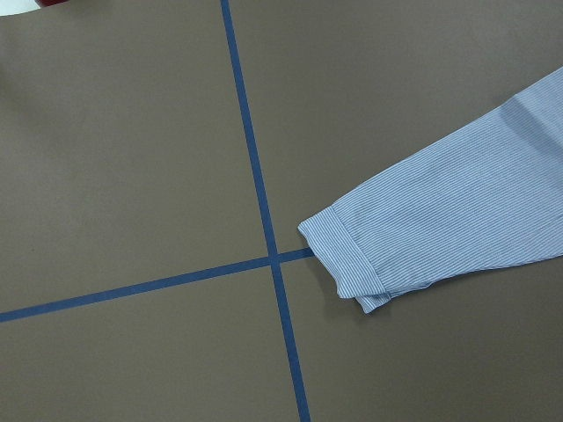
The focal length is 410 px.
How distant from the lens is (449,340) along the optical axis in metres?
0.400

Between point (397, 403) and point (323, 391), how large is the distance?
71 mm

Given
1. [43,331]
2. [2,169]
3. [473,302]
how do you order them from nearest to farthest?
[473,302] → [43,331] → [2,169]

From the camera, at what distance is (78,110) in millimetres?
500

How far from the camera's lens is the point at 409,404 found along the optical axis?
389 mm

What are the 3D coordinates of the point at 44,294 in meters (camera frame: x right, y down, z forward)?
(-0.260, 0.089, 0.448)

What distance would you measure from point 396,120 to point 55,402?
1.547 ft

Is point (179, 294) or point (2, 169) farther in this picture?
point (2, 169)

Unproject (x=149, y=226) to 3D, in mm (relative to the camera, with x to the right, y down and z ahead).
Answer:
(-148, 14, 456)

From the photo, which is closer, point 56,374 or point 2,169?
point 56,374

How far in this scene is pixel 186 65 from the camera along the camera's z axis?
50.2 cm

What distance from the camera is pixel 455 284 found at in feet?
1.353

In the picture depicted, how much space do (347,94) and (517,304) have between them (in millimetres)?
285

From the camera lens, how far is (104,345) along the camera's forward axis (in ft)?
1.407

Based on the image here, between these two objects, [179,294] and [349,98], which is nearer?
[179,294]

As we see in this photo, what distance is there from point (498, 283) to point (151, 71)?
1.507 feet

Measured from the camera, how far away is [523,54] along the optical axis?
46.6 centimetres

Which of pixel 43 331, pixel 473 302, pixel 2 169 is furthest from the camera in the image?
pixel 2 169

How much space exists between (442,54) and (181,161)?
32.6cm

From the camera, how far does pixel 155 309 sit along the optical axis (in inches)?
17.05

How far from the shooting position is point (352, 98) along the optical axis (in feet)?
1.548

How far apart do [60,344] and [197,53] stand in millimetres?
368

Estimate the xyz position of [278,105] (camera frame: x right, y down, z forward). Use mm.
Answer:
(-4, -126, 477)
